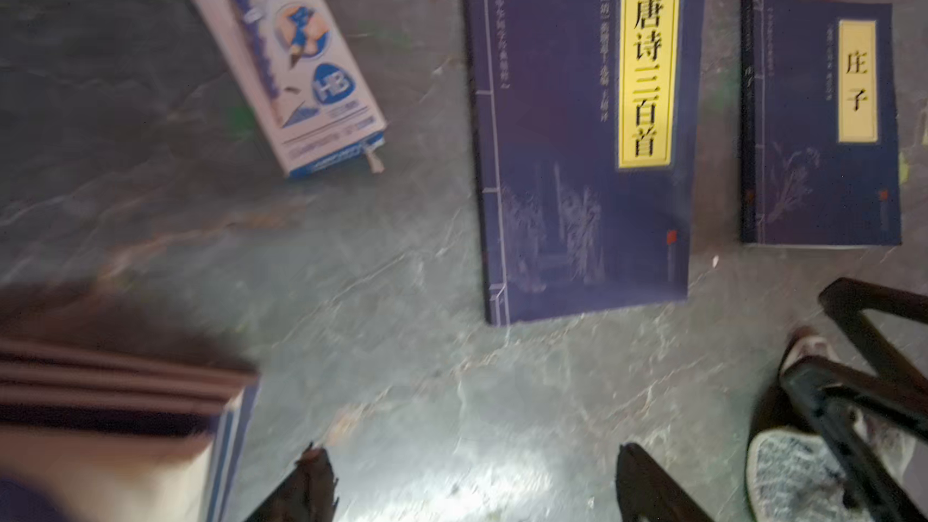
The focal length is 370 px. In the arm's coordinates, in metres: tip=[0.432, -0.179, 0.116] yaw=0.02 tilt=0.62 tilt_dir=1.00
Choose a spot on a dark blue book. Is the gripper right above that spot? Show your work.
Dark blue book: at (583, 38)
Spot straight below the gripper: (403, 367)
Error right in the image ≈ 0.096 m
Error up in the image ≈ 0.171 m
Image right, in the arm's axes = (cos(yaw), sin(yaw)) = (cos(0.02), sin(0.02)) = (1.000, 0.020)
Image up, in the arm's axes = (-sin(yaw), cos(yaw)) = (-0.020, 1.000)
Move = error right × image right + error up × image up = 0.096 × (1.000, 0.020) + 0.171 × (-0.020, 1.000) = (0.093, 0.173) m
Goal = tip + move = (0.432, -0.179) + (0.093, 0.173) = (0.525, -0.006) m
Length of the move = √(0.093² + 0.173²) = 0.196 m
Lined up (within 0.02 m)? 0.196 ≥ 0.02, so no
